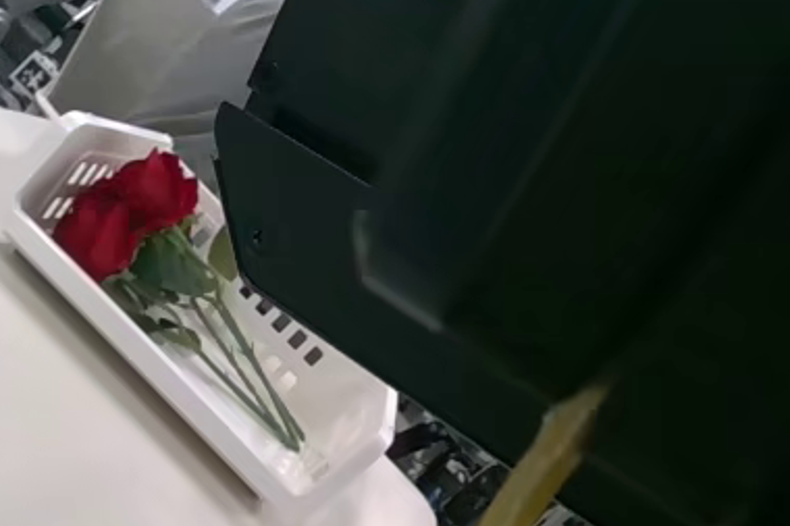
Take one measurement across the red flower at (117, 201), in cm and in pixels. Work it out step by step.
Actual size ~ 6.2 cm
Opposite edges: (101, 181), (146, 235)
Size in the image = sqrt((146 - 101)**2 + (235 - 181)**2) = 70 px
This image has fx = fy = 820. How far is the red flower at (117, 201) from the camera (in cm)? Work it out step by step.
Depth = focal length * actual size / size in the image = 820 * 6.2 / 70 = 72.6 cm
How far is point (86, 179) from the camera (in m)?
0.727
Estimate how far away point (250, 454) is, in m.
0.639
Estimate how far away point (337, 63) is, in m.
0.100
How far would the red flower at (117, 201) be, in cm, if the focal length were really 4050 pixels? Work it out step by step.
Depth = focal length * actual size / size in the image = 4050 * 6.2 / 70 = 358.7 cm
